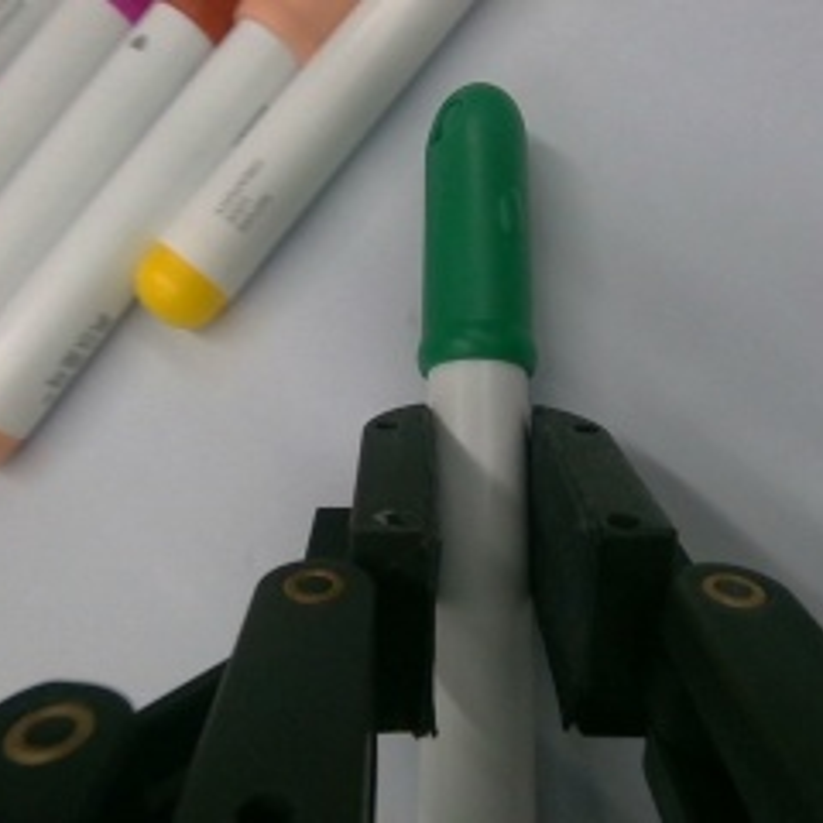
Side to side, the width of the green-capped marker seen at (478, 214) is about 13 millimetres.
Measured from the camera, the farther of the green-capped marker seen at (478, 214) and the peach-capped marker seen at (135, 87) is the peach-capped marker.
